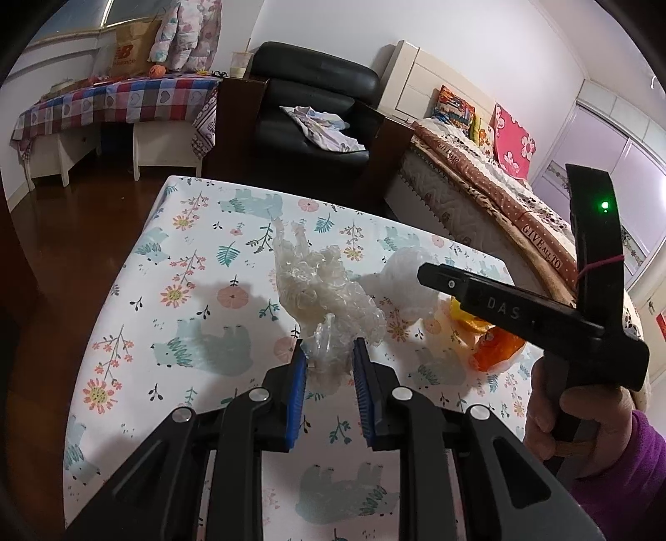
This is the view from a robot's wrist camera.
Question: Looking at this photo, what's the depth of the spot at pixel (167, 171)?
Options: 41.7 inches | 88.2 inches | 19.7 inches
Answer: 41.7 inches

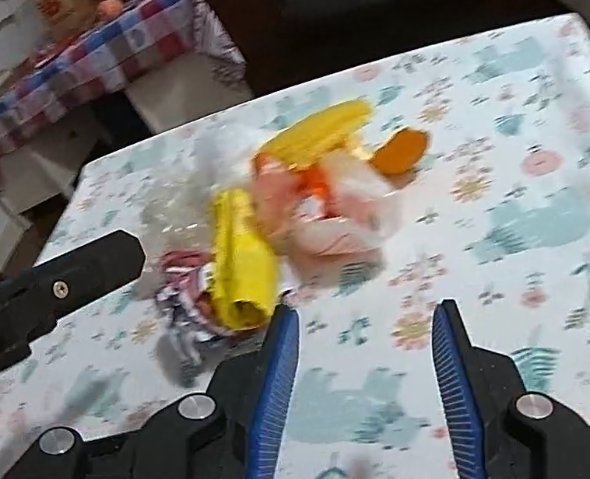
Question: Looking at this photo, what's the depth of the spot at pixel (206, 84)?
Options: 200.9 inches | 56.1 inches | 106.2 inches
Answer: 56.1 inches

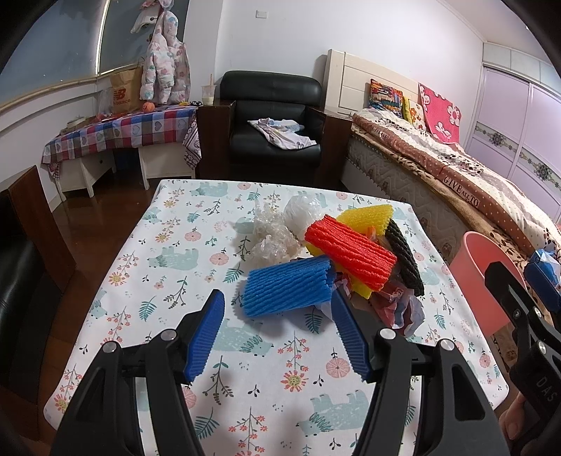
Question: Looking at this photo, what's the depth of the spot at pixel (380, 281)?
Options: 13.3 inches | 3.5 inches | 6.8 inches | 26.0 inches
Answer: 6.8 inches

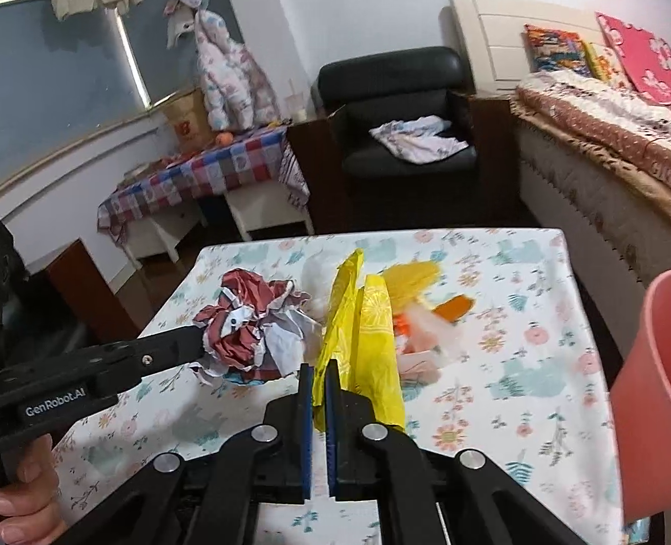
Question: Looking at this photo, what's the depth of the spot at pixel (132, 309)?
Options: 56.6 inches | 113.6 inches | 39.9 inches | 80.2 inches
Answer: 56.6 inches

